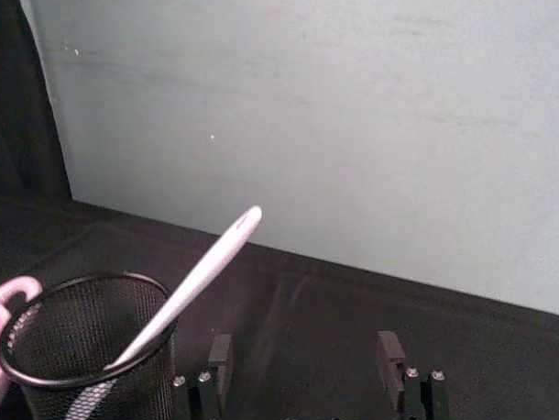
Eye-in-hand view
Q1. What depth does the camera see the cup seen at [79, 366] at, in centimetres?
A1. Approximately 23.6 centimetres

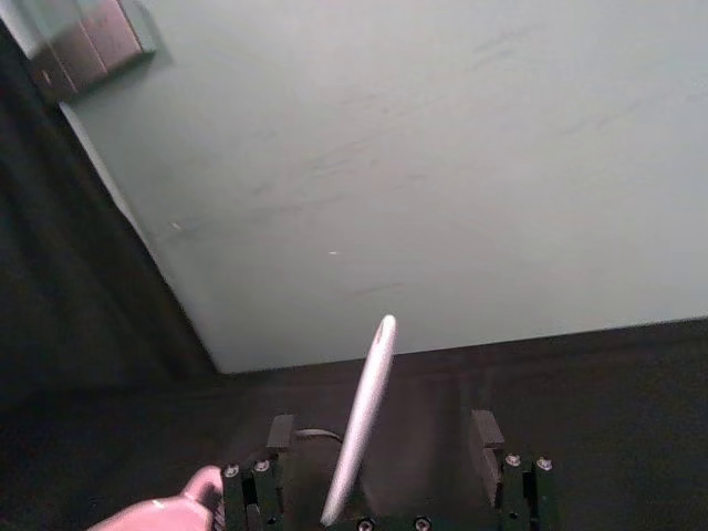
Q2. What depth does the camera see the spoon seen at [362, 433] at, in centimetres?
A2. Approximately 22.0 centimetres

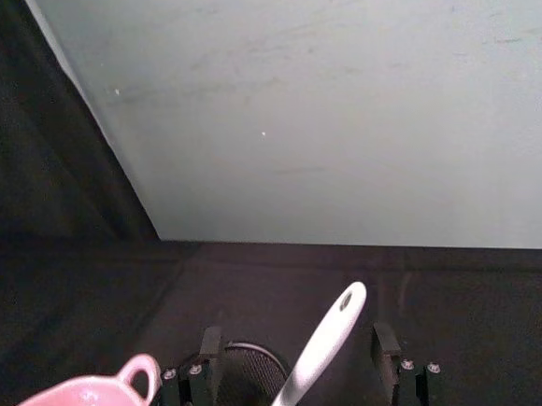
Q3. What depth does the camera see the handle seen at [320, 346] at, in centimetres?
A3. Approximately 16.1 centimetres

